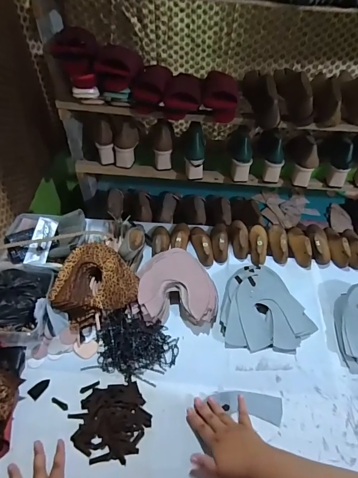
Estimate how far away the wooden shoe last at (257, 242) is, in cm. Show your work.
Opposite edges: (256, 224), (260, 265)
Physical span ≈ 11.4 cm
Apparent span = √((260 − 256)² + (265 − 224)²) = 41 px
Focal length ≈ 330 px
Distance = focal length × physical span / apparent span = 330 × 11.4 / 41 = 91.8 cm
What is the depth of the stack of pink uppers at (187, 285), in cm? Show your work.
Opposite edges: (137, 294), (217, 294)
Physical span ≈ 19.6 cm
Apparent span = 217 − 137 = 80 px
Distance = focal length × physical span / apparent span = 330 × 19.6 / 80 = 80.9 cm
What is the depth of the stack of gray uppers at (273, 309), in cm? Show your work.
Opposite edges: (221, 328), (317, 328)
Physical span ≈ 23.1 cm
Apparent span = 317 − 221 = 96 px
Distance = focal length × physical span / apparent span = 330 × 23.1 / 96 = 79.4 cm
